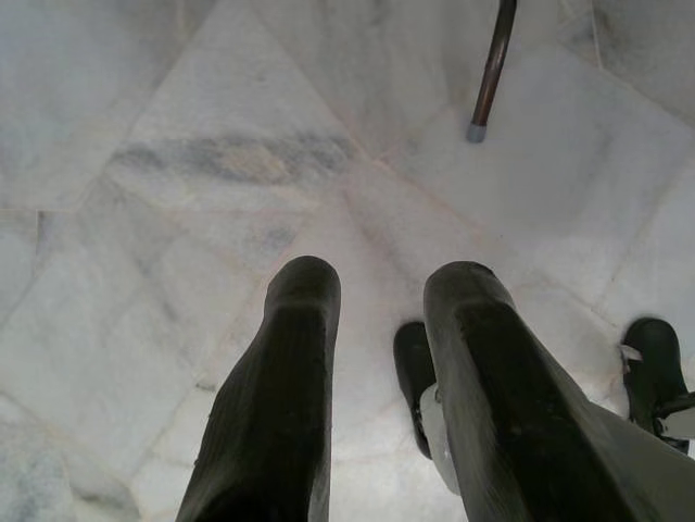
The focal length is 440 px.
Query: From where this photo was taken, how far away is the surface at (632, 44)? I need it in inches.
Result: around 24.1 in
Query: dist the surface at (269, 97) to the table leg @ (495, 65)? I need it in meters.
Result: around 0.319 m
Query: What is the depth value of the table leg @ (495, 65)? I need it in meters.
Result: around 0.541 m
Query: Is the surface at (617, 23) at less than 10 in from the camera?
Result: no
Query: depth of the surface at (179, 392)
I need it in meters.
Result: around 0.651 m
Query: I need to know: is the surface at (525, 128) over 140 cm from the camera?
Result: no
